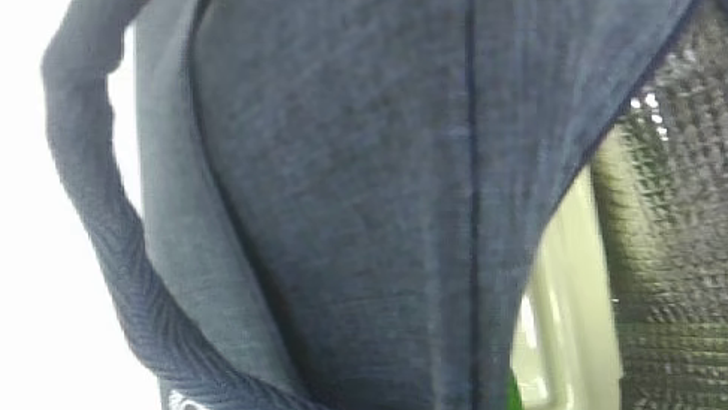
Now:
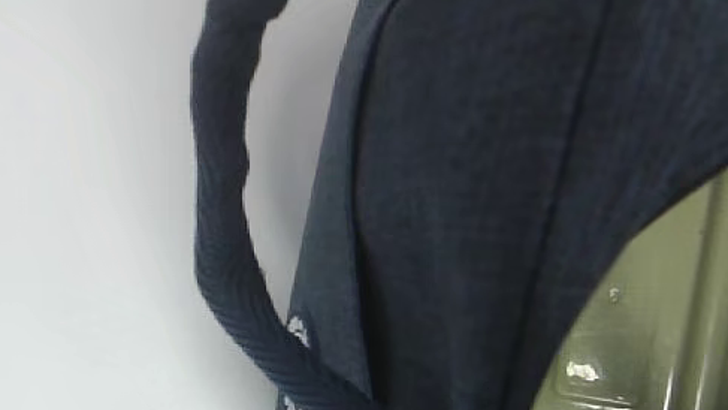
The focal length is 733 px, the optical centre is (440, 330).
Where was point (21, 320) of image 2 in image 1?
out of view
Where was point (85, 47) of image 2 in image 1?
out of view
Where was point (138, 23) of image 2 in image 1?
out of view
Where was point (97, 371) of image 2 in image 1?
out of view
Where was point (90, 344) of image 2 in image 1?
out of view
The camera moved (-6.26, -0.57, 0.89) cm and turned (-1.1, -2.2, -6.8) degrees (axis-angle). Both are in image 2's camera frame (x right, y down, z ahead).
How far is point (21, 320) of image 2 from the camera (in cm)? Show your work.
Same point in image 1: out of view, so can't triangulate
Estimated depth ≈ 22.0 cm
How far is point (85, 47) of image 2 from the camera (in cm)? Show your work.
Same point in image 1: out of view, so can't triangulate
Estimated depth ≈ 21.8 cm
